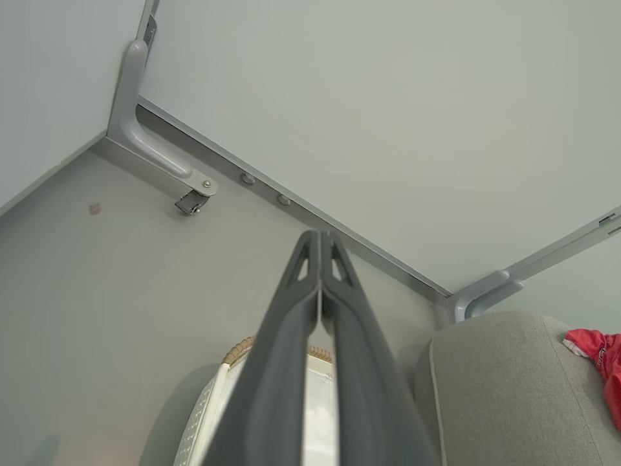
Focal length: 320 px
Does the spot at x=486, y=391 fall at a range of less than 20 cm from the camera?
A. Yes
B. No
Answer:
B. No
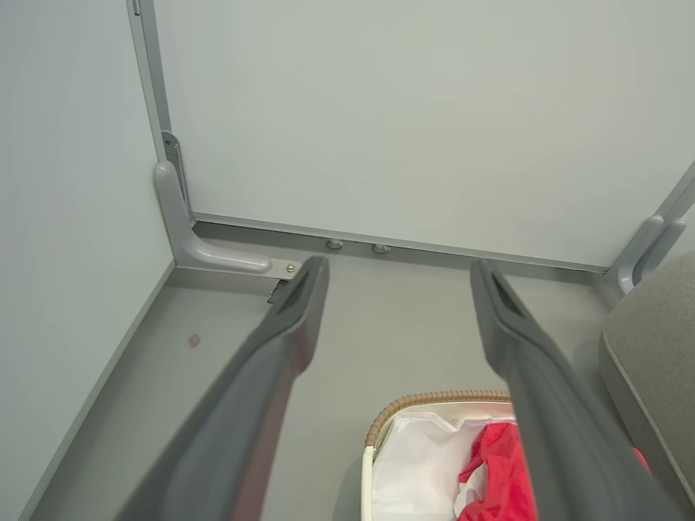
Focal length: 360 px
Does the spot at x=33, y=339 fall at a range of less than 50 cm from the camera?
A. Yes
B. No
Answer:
A. Yes
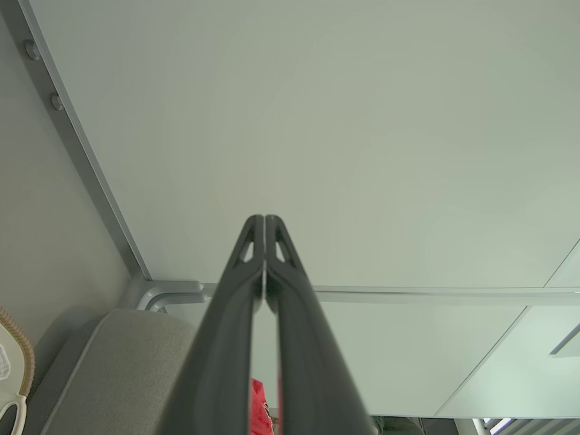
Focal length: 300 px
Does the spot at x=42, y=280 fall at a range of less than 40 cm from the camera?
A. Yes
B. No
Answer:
B. No
